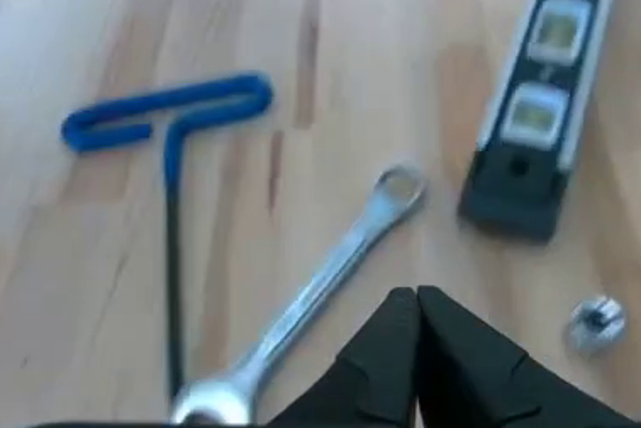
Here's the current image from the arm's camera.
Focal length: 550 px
- Which half of the picture would contain the black bar-shaped level, right or left, after a flip that keeps the top and bottom edges where they are?
- left
- Is 'go left' good advice for getting the gripper to the black bar-shaped level, judging by the camera view?
- no
